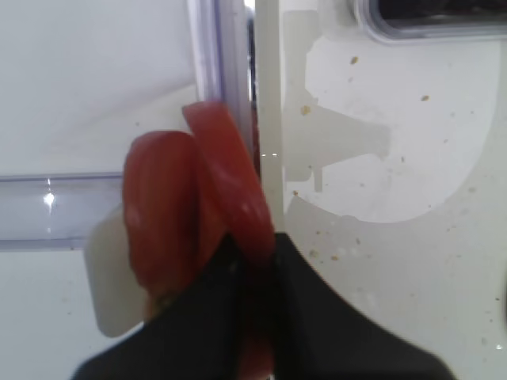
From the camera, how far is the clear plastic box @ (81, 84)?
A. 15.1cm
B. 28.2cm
A. 15.1cm
